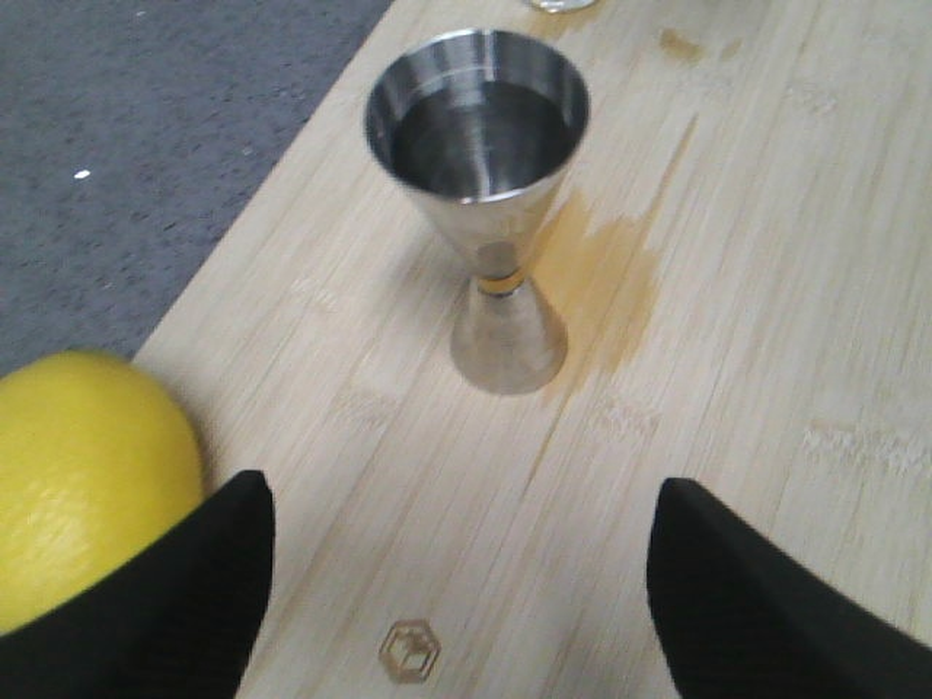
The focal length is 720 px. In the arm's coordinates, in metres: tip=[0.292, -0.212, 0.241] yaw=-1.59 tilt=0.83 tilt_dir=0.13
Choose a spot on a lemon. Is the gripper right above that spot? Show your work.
Lemon: pixel (98, 447)
Where the gripper would land: (512, 593)
Gap right in the picture ≈ -0.102 m
Gap up in the picture ≈ 0.030 m
Picture right, in the arm's axes = (cos(yaw), sin(yaw)) = (cos(-1.59), sin(-1.59)) = (-0.019, -1.000)
Picture up, in the arm's axes = (-sin(yaw), cos(yaw)) = (1.000, -0.019)
Move = gap right × picture right + gap up × picture up = -0.102 × (-0.019, -1.000) + 0.030 × (1.000, -0.019) = (0.032, 0.101) m
Target = tip + move = (0.292, -0.212) + (0.032, 0.101) = (0.324, -0.111) m
Length of the move = √(0.032² + 0.101²) = 0.106 m
Lined up (within 0.02 m)? 0.106 ≥ 0.02, so no
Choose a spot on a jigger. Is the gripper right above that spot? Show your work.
Jigger: pixel (476, 117)
Where the gripper would land: (512, 593)
Gap right in the picture ≈ 0.000 m
Gap up in the picture ≈ 0.093 m
Picture right, in the arm's axes = (cos(yaw), sin(yaw)) = (cos(-1.59), sin(-1.59)) = (-0.019, -1.000)
Picture up, in the arm's axes = (-sin(yaw), cos(yaw)) = (1.000, -0.019)
Move = gap right × picture right + gap up × picture up = 0.000 × (-0.019, -1.000) + 0.093 × (1.000, -0.019) = (0.093, -0.002) m
Target = tip + move = (0.292, -0.212) + (0.093, -0.002) = (0.385, -0.214) m
Length of the move = √(0.093² + (-0.002)²) = 0.093 m
Lined up (within 0.02 m)? 0.093 ≥ 0.02, so no
